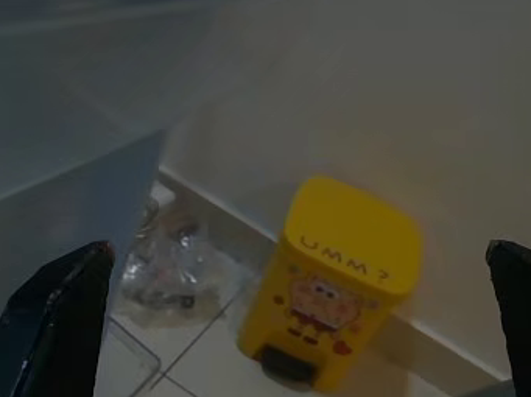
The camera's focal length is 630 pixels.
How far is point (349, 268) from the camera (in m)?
0.944
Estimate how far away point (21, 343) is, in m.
0.079
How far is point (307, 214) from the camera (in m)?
1.001
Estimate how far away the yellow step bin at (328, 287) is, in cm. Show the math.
Actual span ≈ 20.5 cm
Opposite edges: (270, 263), (393, 314)
Span in pixels = √((393 − 270)² + (314 − 263)²) = 133 px
Distance from the camera = focal length × actual span / span in pixels = 630 × 20.5 / 133 = 97.1 cm
